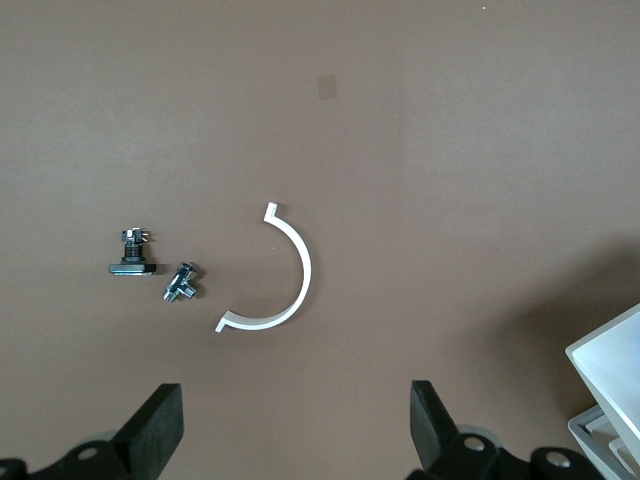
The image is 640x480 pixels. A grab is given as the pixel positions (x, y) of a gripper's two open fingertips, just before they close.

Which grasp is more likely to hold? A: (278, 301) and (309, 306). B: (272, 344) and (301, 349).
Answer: A

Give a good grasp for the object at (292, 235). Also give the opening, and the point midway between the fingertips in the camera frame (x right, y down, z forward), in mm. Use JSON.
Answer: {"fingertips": [[293, 287], [312, 296]], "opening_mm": 29, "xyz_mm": [-27, 66, 535]}

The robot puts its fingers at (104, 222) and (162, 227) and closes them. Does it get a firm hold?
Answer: No

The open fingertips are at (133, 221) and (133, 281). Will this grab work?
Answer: Yes

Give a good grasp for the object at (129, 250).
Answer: [[106, 264], [162, 266]]

